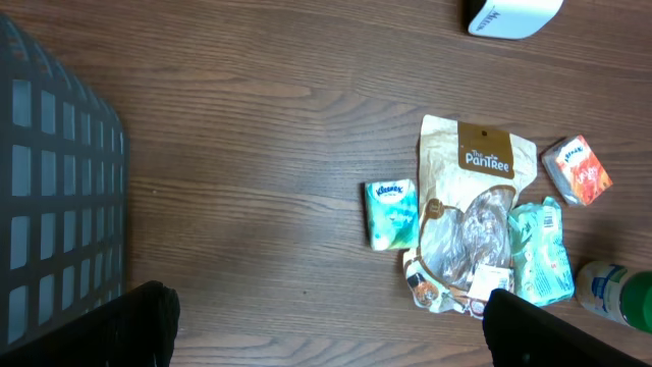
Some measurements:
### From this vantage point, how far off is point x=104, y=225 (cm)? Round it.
27

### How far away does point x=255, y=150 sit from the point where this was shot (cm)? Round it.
37

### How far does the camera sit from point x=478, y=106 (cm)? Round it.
41

